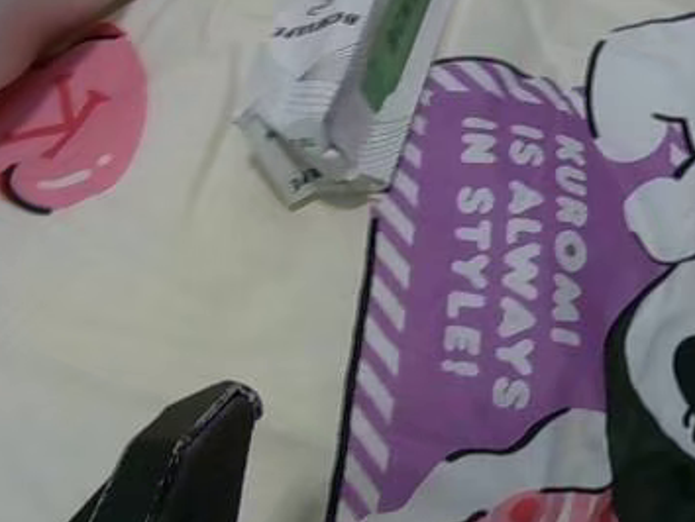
Q: Pixel (171, 152) and pixel (615, 393): which one is nearer to the camera?
A: pixel (615, 393)
Q: How far off is pixel (356, 238) from whoever took this picture (inches)? Digits only.
A: 8.6
Q: Camera-to-pixel (619, 299) range (inches)? Digits only.
A: 8.2
Q: the depth at pixel (485, 12) (inches)? Digits only.
A: 10.1
Q: How far away does pixel (631, 8) sit from the point where this was shot (inches)? Digits only.
A: 10.0
